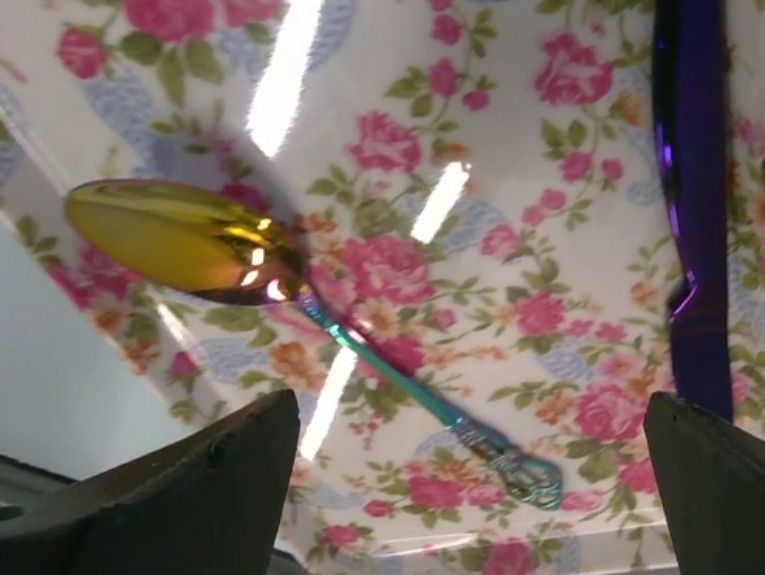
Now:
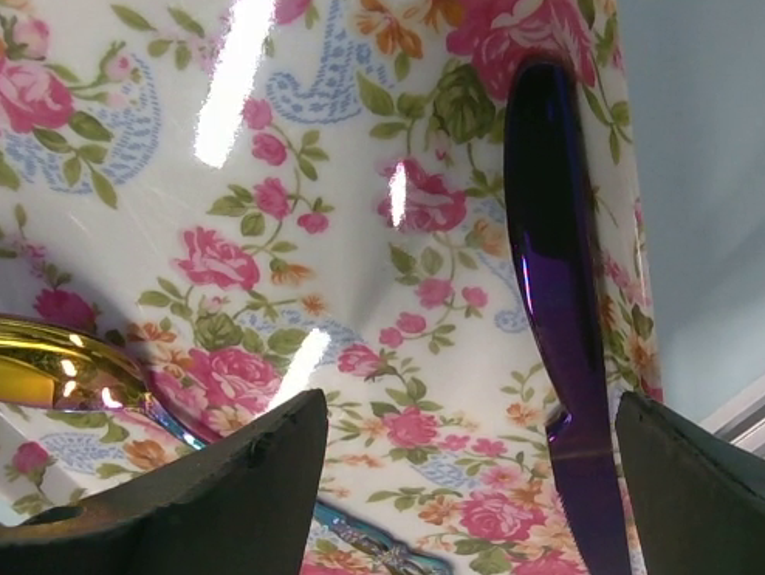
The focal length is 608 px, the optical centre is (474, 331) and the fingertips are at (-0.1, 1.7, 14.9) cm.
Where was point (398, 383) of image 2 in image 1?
[533, 264]
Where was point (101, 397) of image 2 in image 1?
[267, 289]
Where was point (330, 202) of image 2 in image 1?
[493, 79]
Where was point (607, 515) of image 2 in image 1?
[718, 399]
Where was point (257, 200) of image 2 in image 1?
[429, 81]
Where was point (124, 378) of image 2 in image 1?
[293, 266]
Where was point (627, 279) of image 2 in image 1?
[760, 132]
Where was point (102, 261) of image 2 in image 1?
[283, 151]
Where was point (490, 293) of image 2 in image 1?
[626, 165]
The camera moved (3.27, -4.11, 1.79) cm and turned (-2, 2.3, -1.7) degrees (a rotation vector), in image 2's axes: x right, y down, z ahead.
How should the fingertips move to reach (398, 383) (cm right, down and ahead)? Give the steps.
Same point in image 1: (533, 264)
Lens distortion: small
Corrected for the turn = (533, 264) rotated by (2, -2.3, 1.7) degrees = (511, 244)
Disparity in y = 244 - 383 = -139 px
Pixels from centre = 244 - 331 = -87 px
Depth = (focal length · move down - pixels from centre · move ahead) / disparity = (608 · (-4.11) - (-87) · 1.79) / (-139) = (-2498.88 - (-155.73)) / (-139) = -2343.15 / (-139) = 16.9 cm
Right of the camera = (x - centre x) · depth / focal length = (398 - 474) · 16.9 / 608 = -2.1 cm
Down from the camera = (y - centre y) · depth / focal length = (383 - 331) · 16.9 / 608 = 1.4 cm
From the fingertips = (right, down, depth) - fingertips = (-2.1, 1.4, 16.9) - (-0.1, 1.7, 14.9) = (-2.0, -0.3, 2.0) cm
Between the fingers? maybe
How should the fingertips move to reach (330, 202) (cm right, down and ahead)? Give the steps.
Same point in image 1: (493, 79)
Lens distortion: small
Corrected for the turn = (493, 79) rotated by (2, -2.3, 1.7) degrees = (477, 54)
Disparity in y = 54 - 202 = -148 px
Pixels from centre = 54 - 331 = -277 px
Depth = (focal length · move down - pixels from centre · move ahead) / disparity = (608 · (-4.11) - (-277) · 1.79) / (-148) = (-2498.88 - (-495.83)) / (-148) = -2003.05 / (-148) = 13.5 cm
Right of the camera = (x - centre x) · depth / focal length = (330 - 474) · 13.5 / 608 = -3.2 cm
Down from the camera = (y - centre y) · depth / focal length = (202 - 331) · 13.5 / 608 = -2.9 cm
From the fingertips = (right, down, depth) - fingertips = (-3.2, -2.9, 13.5) - (-0.1, 1.7, 14.9) = (-3.1, -4.6, -1.4) cm
Between the fingers? no
